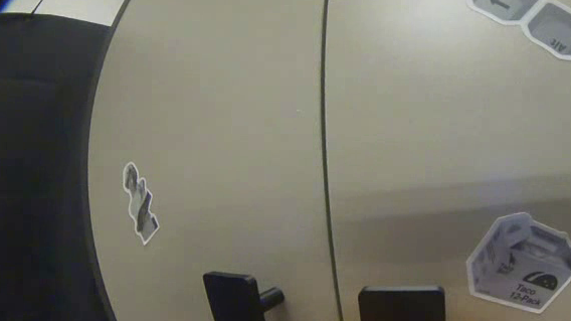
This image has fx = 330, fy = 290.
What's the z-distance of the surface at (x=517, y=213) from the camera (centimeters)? 10cm
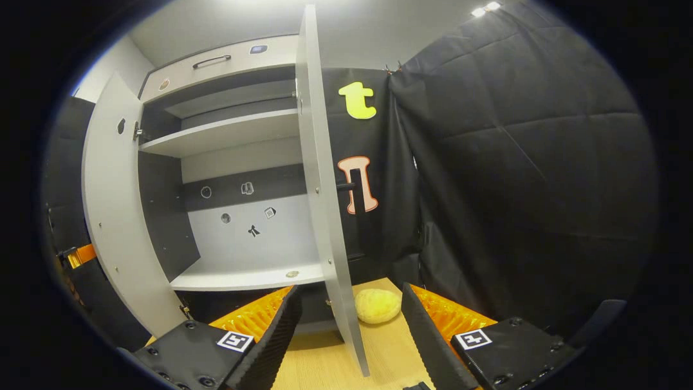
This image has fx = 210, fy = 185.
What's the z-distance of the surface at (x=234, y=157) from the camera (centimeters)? 54cm
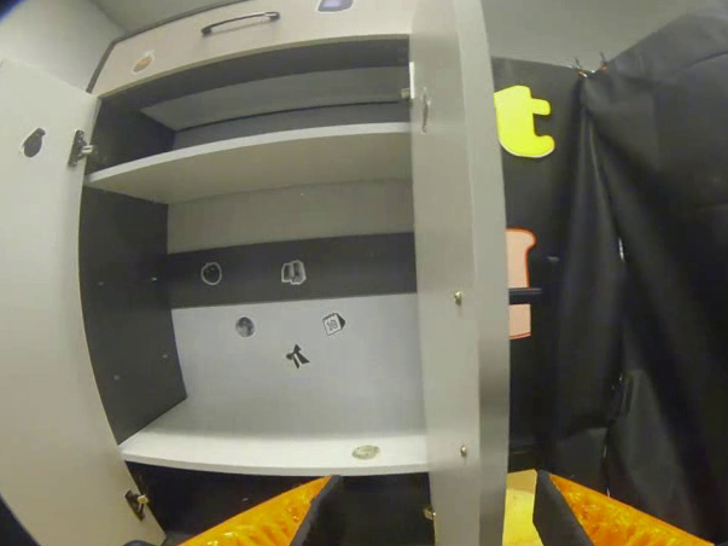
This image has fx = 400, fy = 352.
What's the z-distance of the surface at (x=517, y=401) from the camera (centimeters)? 91cm
